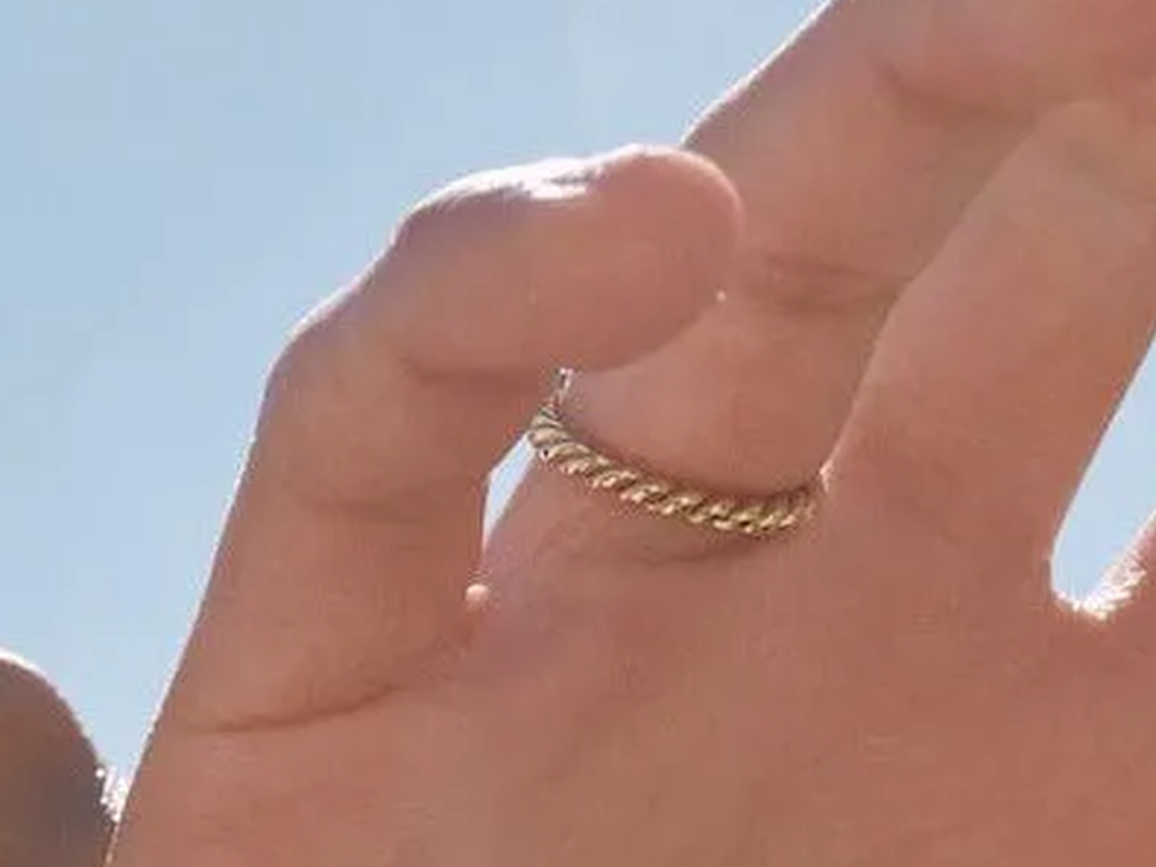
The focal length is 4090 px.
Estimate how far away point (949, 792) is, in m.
0.28
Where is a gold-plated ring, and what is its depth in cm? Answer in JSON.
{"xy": [665, 487], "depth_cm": 27.3}
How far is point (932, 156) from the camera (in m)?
0.25
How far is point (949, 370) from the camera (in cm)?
28.4
